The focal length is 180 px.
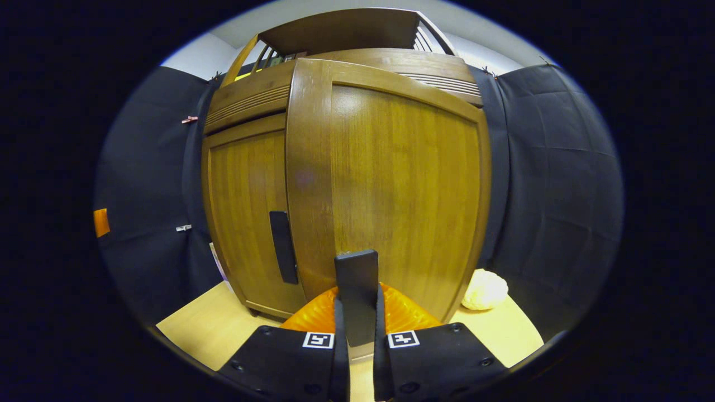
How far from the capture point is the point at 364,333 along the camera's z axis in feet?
0.399

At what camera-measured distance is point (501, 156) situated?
560 mm

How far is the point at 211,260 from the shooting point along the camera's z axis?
0.530 meters

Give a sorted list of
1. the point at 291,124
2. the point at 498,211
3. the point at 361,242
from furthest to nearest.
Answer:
the point at 498,211 → the point at 361,242 → the point at 291,124

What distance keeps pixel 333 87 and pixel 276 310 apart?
1.438 ft

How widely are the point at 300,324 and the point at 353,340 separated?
81mm

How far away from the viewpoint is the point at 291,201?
0.373 feet

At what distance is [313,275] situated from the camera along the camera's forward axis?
125 millimetres

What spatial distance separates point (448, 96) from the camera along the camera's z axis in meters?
0.154

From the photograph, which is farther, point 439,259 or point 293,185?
point 439,259

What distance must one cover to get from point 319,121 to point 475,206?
0.204m

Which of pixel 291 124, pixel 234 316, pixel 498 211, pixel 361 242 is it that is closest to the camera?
pixel 291 124

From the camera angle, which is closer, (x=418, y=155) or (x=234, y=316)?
(x=418, y=155)

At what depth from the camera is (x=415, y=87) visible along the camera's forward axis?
0.140m

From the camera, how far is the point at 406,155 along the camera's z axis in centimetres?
15.0

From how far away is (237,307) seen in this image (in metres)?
0.354

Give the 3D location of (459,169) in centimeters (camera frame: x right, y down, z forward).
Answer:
(11.2, -4.5, 17.3)

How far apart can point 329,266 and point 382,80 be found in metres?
0.194

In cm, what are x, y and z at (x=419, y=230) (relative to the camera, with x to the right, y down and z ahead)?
(5.9, 2.8, 16.6)

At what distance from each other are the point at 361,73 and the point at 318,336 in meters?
0.218

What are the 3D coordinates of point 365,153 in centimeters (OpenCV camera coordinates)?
(0.6, -4.7, 13.8)

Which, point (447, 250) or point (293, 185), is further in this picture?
point (447, 250)

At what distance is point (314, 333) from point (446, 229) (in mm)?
170
